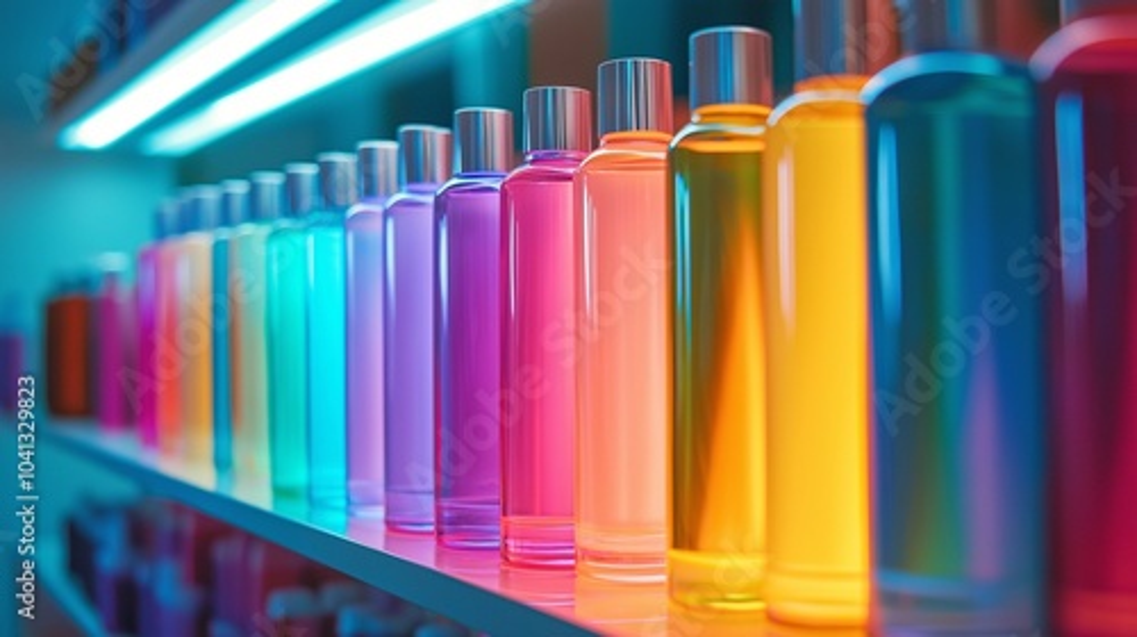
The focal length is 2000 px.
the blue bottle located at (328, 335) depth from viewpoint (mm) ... 939
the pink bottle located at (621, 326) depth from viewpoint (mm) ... 710
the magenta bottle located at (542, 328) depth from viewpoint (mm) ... 750
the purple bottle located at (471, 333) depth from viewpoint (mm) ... 789
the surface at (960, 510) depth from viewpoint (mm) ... 575
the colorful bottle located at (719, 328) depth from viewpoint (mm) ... 660
